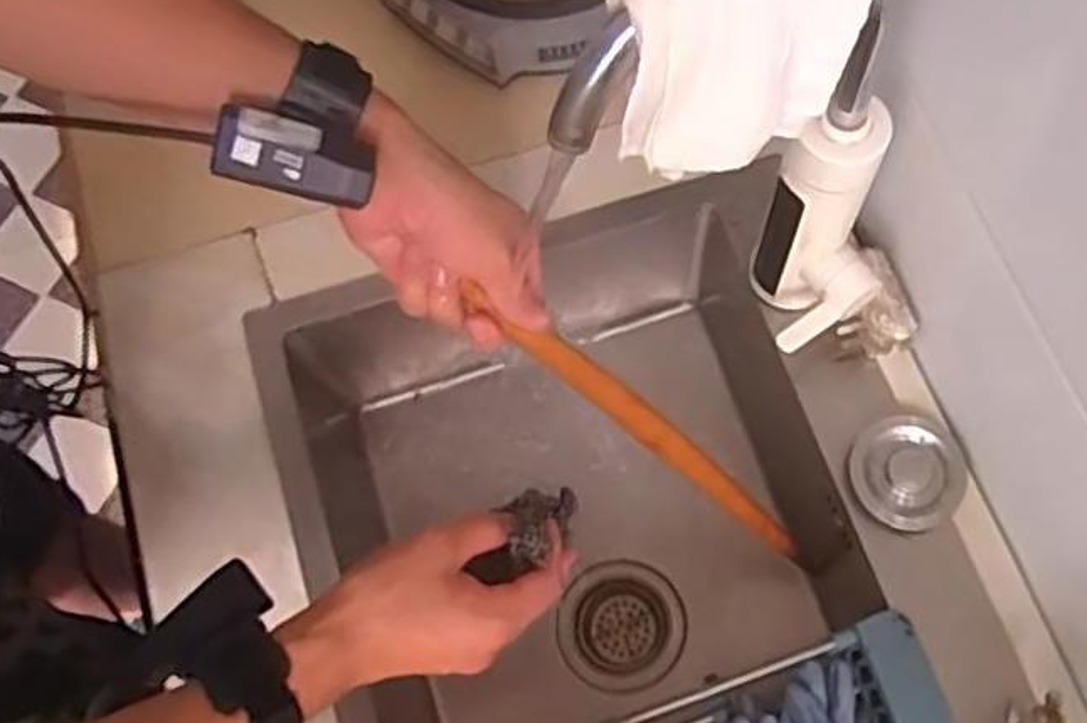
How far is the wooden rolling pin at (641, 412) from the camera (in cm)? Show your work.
Opposite edges: (466, 287), (792, 540)
True span ~ 28.8 cm
Apparent span = sqrt((792 - 466)**2 + (540 - 287)**2) = 413 px
Focal length ~ 950 px
Depth = focal length * true span / apparent span = 950 * 28.8 / 413 = 66.2 cm
